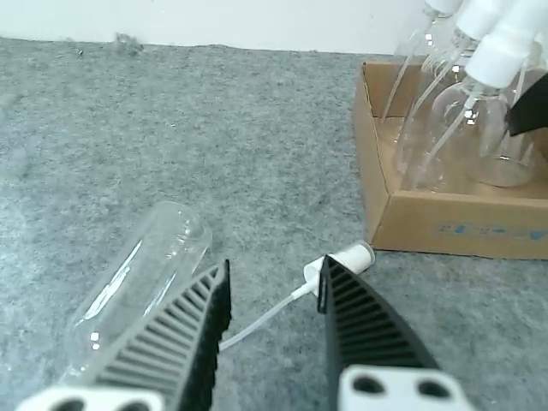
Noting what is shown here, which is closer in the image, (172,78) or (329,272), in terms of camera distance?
(329,272)

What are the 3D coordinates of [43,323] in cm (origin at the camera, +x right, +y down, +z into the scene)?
(-13.7, 6.9, 23.2)

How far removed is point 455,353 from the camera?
0.217 metres

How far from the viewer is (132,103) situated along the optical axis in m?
0.382

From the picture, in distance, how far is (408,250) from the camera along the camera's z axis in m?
0.256

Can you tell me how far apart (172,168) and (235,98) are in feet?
0.367

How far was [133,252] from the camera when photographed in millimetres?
228

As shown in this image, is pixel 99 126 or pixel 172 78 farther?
pixel 172 78

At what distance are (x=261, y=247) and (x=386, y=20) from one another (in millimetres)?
304

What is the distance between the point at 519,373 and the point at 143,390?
0.703ft

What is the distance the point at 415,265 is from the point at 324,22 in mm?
298

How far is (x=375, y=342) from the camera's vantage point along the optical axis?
9.0cm

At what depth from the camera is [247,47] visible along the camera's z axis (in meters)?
0.454

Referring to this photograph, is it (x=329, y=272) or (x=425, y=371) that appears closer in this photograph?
(x=425, y=371)

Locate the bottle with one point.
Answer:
(136, 279)

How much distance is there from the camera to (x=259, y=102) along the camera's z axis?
15.07 inches

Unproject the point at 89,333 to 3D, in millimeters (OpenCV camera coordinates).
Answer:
(-91, 63, 193)

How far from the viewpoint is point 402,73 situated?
1.041 ft
